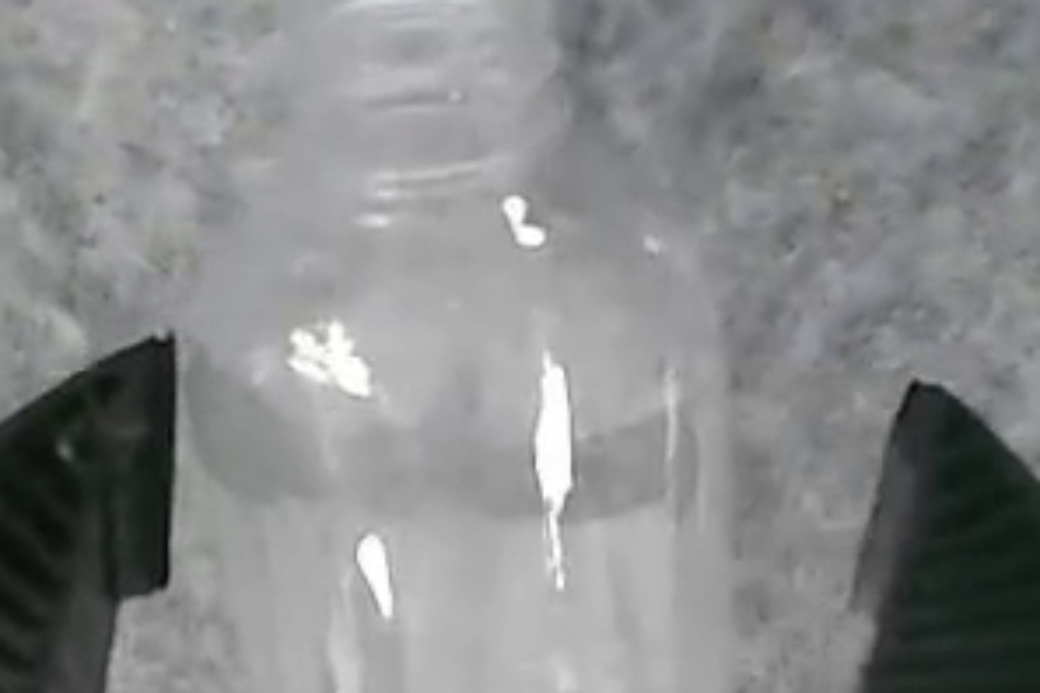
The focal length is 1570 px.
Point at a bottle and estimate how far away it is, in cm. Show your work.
Pixel: (456, 376)
Endpoints: (197, 476), (725, 450)
Span in pixels = √((725 - 197)² + (476 - 450)²) = 529 px
Actual span ≈ 4.8 cm
Distance = focal length × actual span / span in pixels = 1570 × 4.8 / 529 = 14.2 cm
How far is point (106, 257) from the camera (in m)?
0.145
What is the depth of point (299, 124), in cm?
13.4
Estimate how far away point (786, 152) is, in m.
0.135
